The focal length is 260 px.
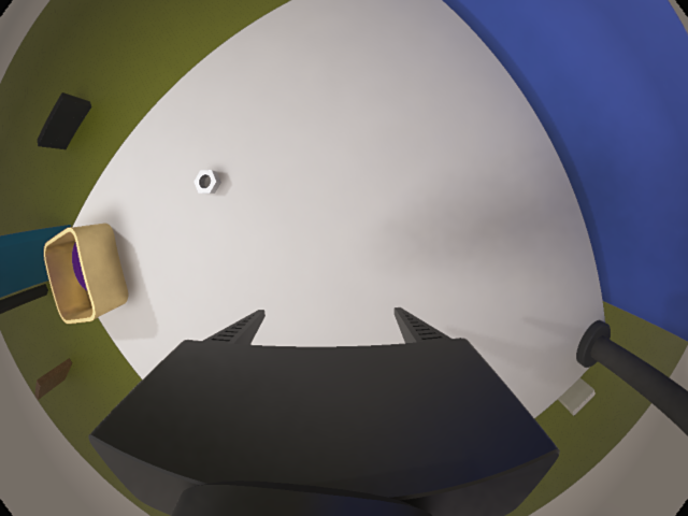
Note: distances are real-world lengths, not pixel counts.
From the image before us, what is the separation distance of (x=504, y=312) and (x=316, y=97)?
0.350m

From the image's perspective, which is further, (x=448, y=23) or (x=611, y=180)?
(x=611, y=180)

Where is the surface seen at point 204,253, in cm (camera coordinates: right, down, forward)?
(-16.5, -0.6, 28.0)

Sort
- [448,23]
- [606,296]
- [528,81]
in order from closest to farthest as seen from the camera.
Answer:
[448,23] → [528,81] → [606,296]

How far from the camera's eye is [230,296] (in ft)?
0.950

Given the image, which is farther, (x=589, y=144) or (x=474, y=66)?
(x=589, y=144)

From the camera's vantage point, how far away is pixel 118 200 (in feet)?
0.874

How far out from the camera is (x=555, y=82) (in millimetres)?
250

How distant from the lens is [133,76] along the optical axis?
771mm

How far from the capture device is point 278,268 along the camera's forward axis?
0.929 ft

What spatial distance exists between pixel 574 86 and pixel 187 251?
1.961ft

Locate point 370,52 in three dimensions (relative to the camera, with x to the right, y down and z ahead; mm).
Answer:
(31, -240, 237)

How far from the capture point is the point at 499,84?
0.240 metres

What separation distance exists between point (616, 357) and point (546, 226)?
264mm

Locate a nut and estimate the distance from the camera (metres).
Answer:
(202,180), 0.259 metres

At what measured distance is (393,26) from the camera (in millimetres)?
228

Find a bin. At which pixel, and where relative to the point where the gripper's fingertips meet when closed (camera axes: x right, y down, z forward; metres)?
(96, 272), offset (-0.315, -0.018, 0.061)

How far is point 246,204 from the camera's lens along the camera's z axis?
0.887 ft
